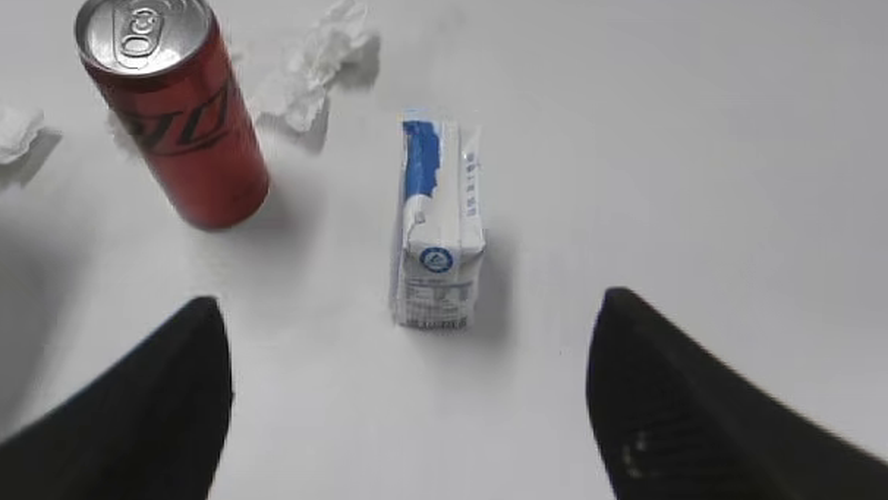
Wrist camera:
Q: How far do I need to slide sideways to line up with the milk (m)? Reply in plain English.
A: With respect to the gripper tips, the lateral displacement of the milk is 0.013 m right.
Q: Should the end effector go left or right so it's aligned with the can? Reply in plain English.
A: To center on the can, the arm must translate left.
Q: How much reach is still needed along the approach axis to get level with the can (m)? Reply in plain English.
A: Along the gripper's pointing direction, the can lies ahead of the fingertips by 0.181 m.
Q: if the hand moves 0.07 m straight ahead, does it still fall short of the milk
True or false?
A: true
